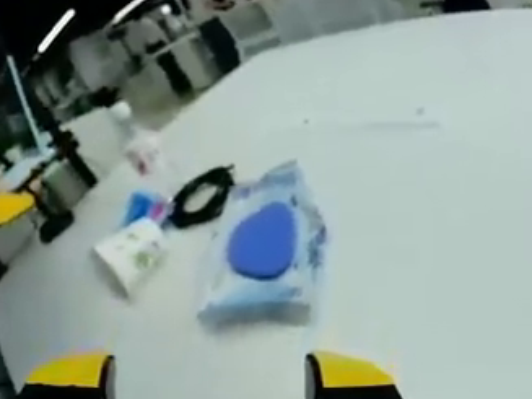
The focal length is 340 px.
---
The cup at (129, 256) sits 375 mm from the camera.
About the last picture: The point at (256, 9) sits 2549 mm from the camera.
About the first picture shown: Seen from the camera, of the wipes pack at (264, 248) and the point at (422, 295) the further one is the wipes pack at (264, 248).
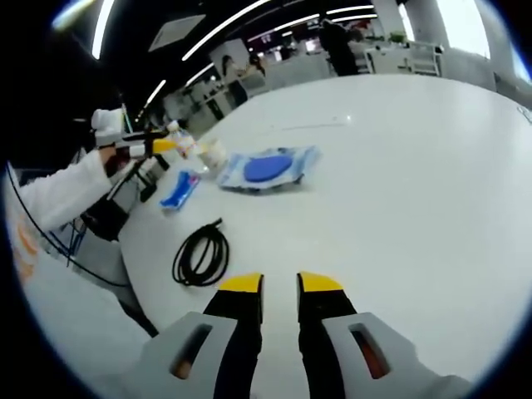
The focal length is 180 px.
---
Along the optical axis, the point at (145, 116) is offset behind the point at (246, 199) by 3513 mm.
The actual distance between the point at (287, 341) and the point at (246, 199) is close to 244 mm.
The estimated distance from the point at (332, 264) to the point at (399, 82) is 750 mm.
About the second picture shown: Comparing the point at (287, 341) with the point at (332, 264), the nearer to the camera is the point at (287, 341).
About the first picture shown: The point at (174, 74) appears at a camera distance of 4354 mm.
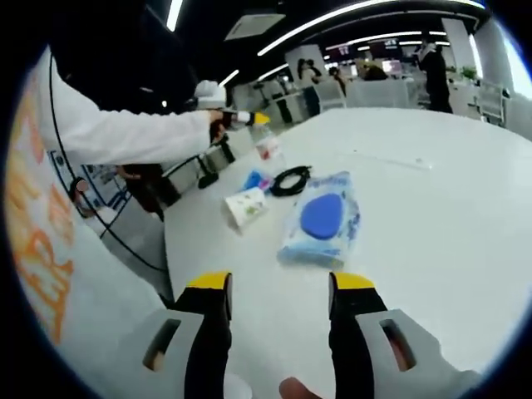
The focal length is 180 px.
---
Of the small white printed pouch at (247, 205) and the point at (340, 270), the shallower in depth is the point at (340, 270).
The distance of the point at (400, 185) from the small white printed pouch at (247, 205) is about 323 mm.
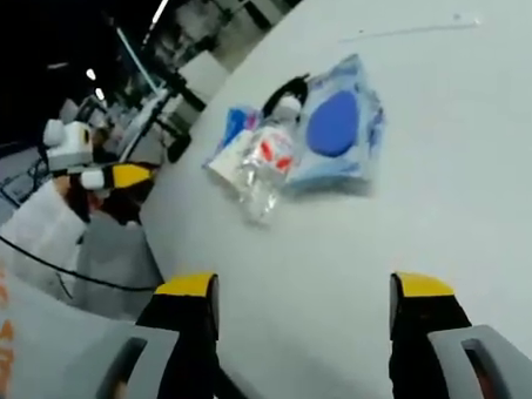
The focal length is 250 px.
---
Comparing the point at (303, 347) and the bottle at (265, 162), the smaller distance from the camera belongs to the point at (303, 347).
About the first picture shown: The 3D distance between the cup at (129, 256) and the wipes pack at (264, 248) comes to 159 mm.
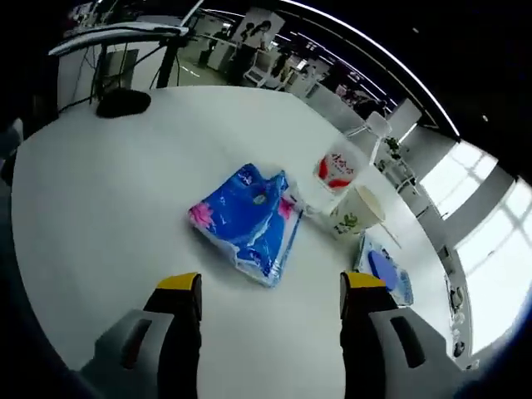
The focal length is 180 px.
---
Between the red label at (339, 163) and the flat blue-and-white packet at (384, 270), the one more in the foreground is the red label.
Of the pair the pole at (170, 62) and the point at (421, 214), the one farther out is the point at (421, 214).
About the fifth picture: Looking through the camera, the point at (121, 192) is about 132 mm away.
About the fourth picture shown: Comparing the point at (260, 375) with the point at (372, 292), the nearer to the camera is the point at (372, 292).
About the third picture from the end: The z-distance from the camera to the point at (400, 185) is 294 mm.
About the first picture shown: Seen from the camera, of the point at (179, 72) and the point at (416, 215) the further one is the point at (179, 72).
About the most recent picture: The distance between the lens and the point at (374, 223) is 222 mm.
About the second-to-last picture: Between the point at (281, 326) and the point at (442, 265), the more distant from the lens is the point at (281, 326).
